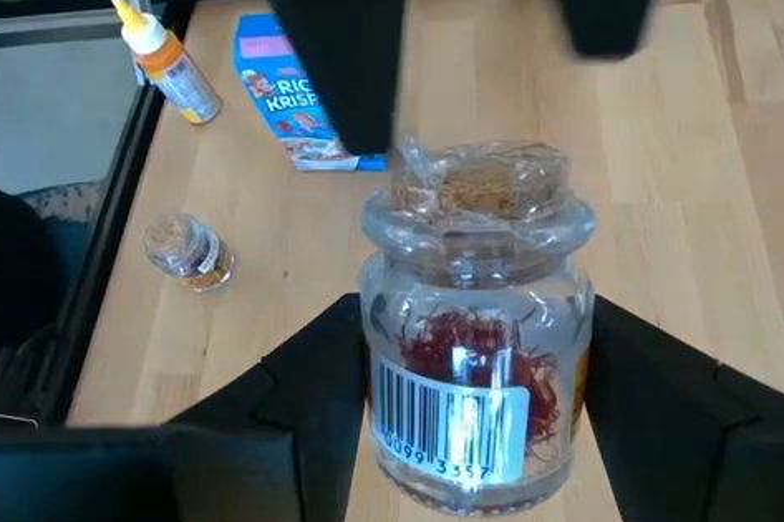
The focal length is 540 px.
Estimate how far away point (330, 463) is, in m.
0.07
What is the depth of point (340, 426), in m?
0.08
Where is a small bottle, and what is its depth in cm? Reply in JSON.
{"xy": [153, 42], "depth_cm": 39.2}
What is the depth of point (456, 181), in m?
0.09
